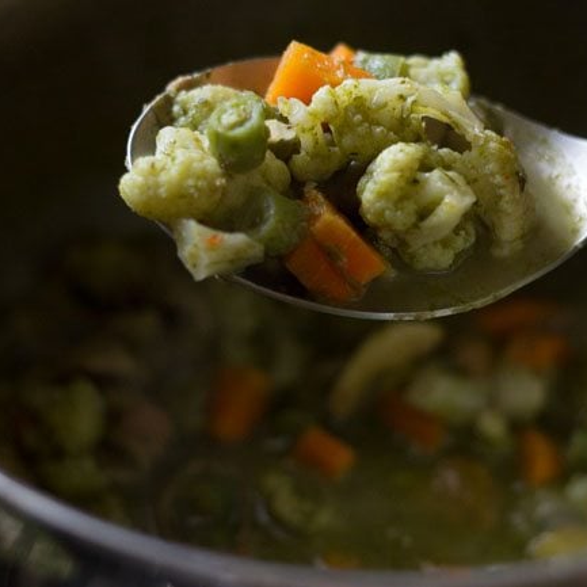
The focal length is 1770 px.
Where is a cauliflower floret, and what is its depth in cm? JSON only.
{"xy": [368, 121], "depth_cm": 29.1}
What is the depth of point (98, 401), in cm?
36.7
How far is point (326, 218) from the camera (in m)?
0.29
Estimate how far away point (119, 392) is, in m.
0.38
